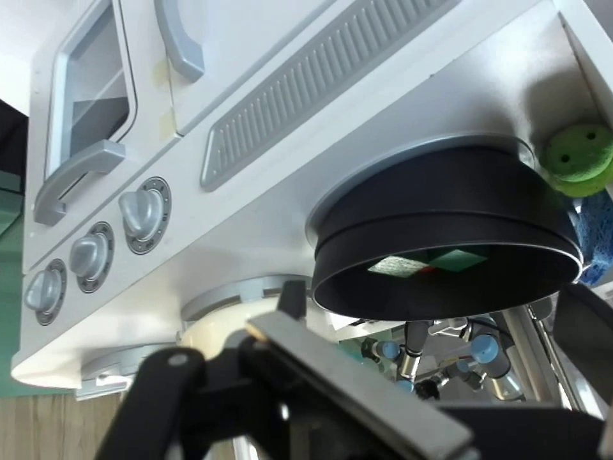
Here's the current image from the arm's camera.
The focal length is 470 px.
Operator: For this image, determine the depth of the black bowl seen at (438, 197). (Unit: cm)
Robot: 23.5cm
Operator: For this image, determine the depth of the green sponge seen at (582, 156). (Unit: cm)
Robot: 24.6cm
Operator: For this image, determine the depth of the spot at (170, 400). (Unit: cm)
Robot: 9.0cm
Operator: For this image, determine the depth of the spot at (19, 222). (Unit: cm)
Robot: 151.0cm
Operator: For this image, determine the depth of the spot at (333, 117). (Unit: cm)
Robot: 24.2cm
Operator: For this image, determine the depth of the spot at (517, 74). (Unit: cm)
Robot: 21.6cm
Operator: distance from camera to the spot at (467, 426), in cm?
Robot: 7.5cm
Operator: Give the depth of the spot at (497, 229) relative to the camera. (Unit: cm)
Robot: 22.4cm
